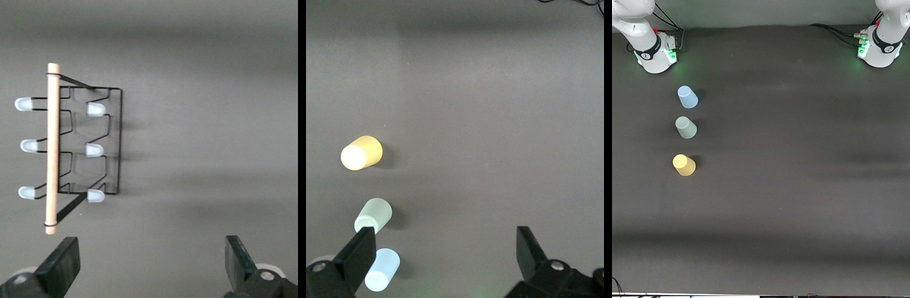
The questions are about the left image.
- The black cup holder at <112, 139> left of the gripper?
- Yes
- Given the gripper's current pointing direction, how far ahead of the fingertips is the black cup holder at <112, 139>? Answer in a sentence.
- Along the tool axis, the black cup holder at <112, 139> sits beyond the tool tip by 377 mm.
